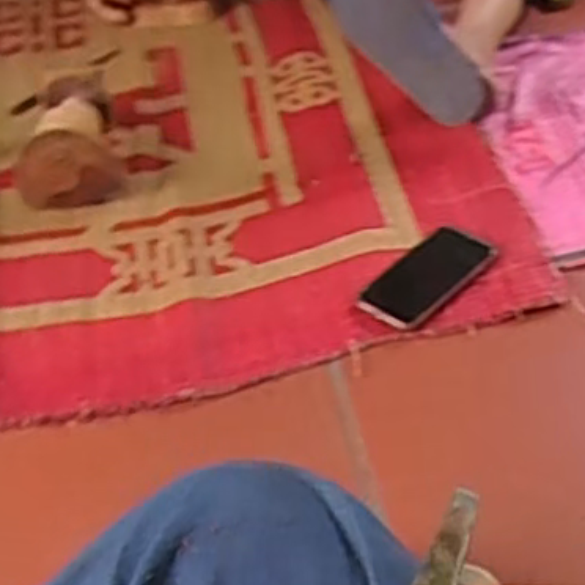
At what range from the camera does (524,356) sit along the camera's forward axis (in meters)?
0.87

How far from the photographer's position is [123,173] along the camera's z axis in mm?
1084

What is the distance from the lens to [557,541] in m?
0.72

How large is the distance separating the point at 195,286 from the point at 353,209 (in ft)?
0.64

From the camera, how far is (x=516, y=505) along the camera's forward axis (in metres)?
0.75

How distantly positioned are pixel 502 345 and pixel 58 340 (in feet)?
1.39

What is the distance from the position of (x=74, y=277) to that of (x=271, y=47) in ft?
1.48

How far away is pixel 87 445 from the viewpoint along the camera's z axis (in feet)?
2.78

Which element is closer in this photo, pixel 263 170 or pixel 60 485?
pixel 60 485

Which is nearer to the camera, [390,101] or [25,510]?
[25,510]

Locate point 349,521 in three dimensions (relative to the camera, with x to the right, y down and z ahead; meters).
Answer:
(0.028, 0.115, 0.461)

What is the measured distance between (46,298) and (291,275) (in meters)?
0.24

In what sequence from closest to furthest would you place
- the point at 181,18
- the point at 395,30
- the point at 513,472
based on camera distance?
the point at 513,472
the point at 395,30
the point at 181,18

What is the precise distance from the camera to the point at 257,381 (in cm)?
87.4

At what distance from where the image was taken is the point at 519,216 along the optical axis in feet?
3.33

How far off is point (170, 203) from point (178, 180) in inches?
1.64

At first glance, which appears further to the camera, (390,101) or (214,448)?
(390,101)

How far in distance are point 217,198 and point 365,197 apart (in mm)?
166

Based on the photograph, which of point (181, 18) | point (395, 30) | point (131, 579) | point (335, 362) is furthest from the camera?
point (181, 18)

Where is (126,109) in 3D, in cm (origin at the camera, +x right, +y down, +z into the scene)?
(-20.0, -22.2, 123.1)

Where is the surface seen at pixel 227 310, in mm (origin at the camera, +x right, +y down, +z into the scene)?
(-63, 20, 952)

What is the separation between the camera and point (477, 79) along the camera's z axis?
1.10 metres

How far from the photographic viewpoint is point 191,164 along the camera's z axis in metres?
1.15
